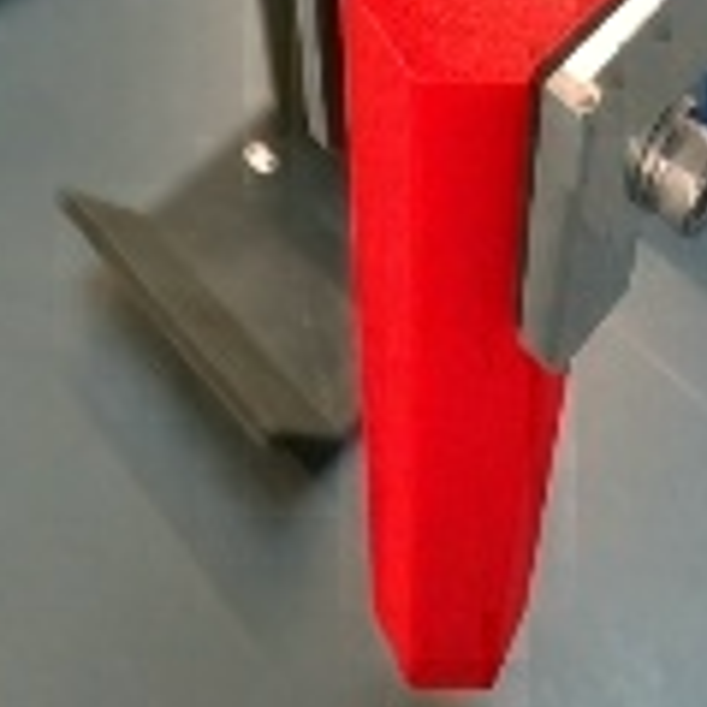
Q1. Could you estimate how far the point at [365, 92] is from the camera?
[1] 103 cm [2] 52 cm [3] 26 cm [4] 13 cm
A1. [4]

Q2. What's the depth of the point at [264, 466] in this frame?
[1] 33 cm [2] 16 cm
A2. [1]

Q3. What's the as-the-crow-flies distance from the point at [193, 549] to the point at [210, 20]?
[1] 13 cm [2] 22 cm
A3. [2]

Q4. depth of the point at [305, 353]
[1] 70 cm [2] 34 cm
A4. [2]

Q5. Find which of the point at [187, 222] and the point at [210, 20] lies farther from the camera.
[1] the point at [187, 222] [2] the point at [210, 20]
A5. [2]

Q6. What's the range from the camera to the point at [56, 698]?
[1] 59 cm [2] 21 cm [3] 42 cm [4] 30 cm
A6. [4]

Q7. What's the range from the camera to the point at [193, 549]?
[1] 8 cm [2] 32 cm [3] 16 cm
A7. [2]

